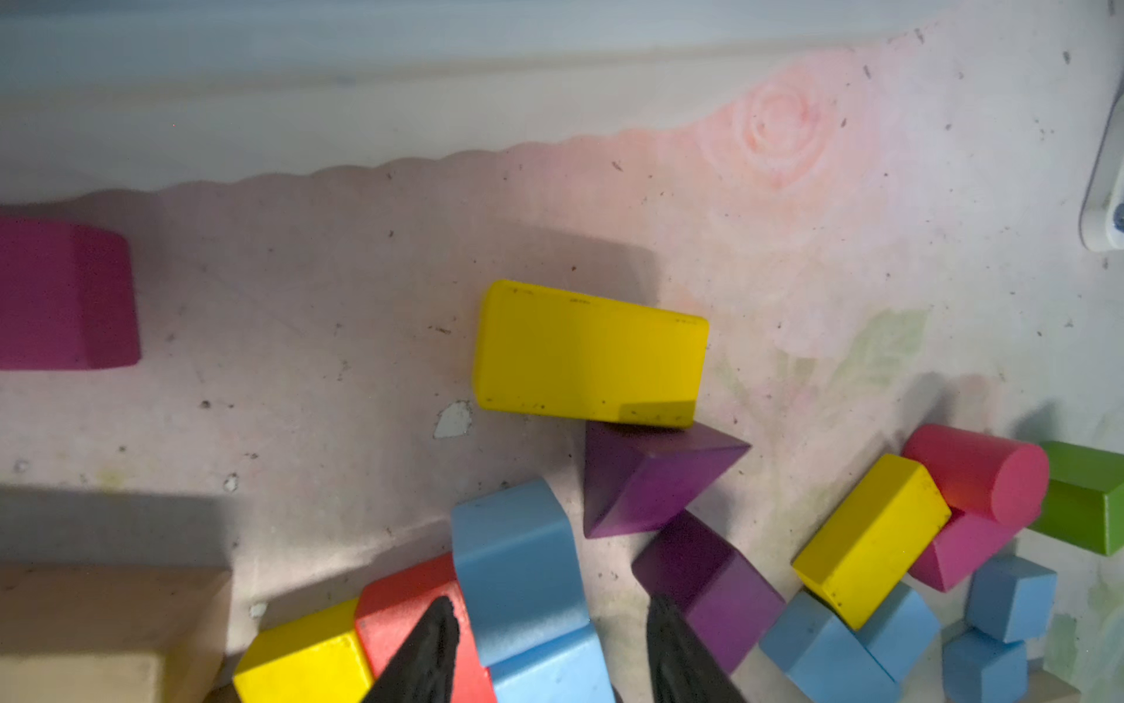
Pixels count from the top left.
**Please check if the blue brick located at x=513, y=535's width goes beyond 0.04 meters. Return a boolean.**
false

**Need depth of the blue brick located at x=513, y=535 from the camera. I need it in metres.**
0.100 meters

